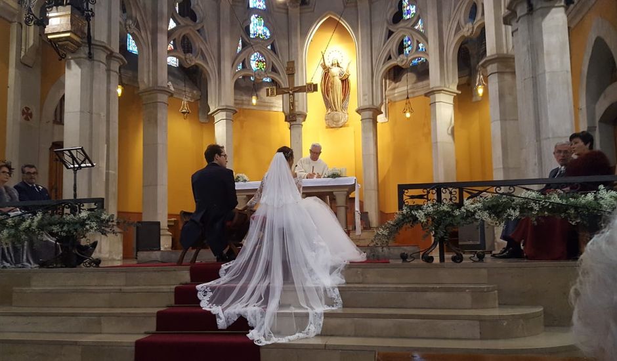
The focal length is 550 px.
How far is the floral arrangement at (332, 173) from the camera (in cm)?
1050.8
